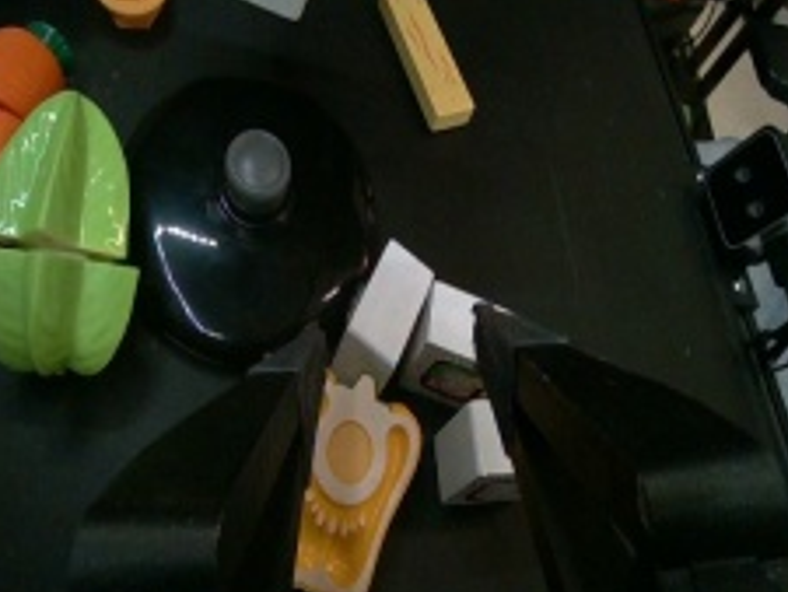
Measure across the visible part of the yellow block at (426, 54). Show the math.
Real span ≈ 2.8 cm
Opposite edges: (404, 64), (446, 46)
Apparent span = sqrt((446 - 404)^2 + (64 - 46)^2) = 46 px
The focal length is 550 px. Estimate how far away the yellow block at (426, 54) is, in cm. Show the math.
Depth = focal length * real span / apparent span = 550 * 2.8 / 46 = 33.5 cm
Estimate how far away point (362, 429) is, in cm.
21.9
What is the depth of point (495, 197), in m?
0.308
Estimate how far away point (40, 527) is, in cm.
18.8
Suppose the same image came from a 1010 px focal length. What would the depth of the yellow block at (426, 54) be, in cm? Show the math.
Depth = focal length * real span / apparent span = 1010 * 2.8 / 46 = 61.5 cm
